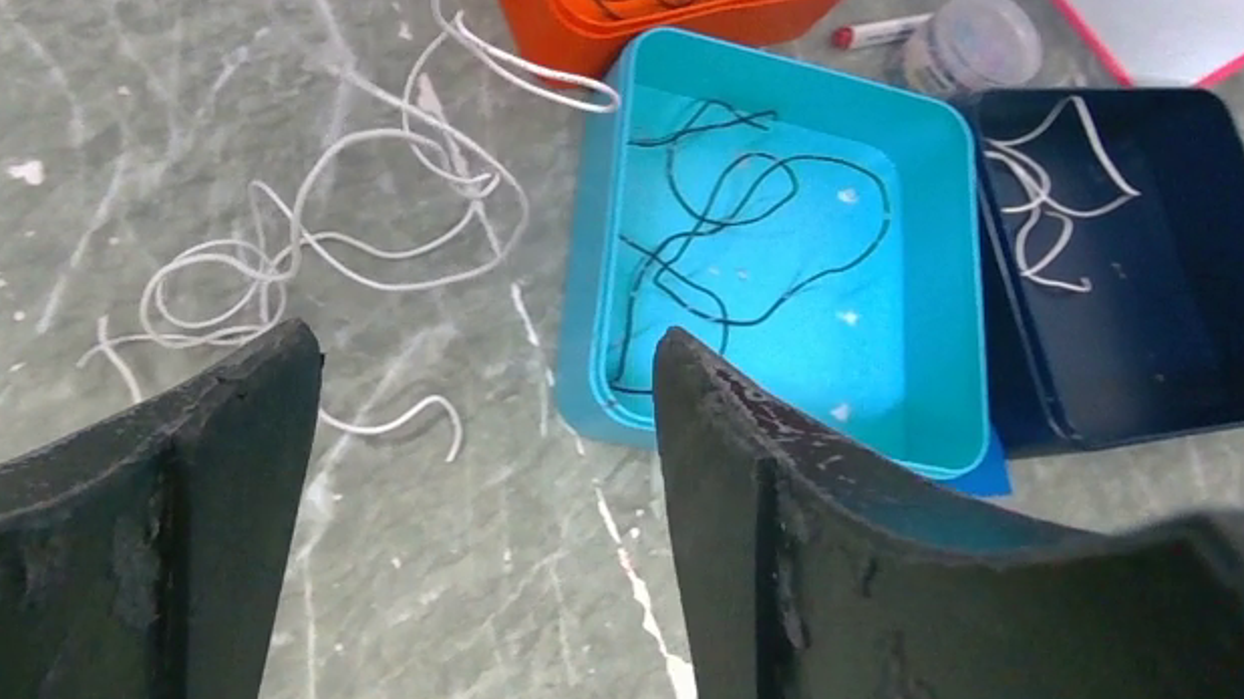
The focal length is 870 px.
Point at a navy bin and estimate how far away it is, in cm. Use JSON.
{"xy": [1198, 335], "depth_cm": 50.1}
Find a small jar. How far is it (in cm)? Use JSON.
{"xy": [975, 43], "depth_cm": 45.7}
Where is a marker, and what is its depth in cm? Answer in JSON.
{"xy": [884, 31], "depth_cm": 49.8}
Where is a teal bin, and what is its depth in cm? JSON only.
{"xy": [594, 274], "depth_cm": 37.0}
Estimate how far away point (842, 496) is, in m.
0.078
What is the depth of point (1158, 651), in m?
0.038
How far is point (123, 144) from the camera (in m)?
0.380
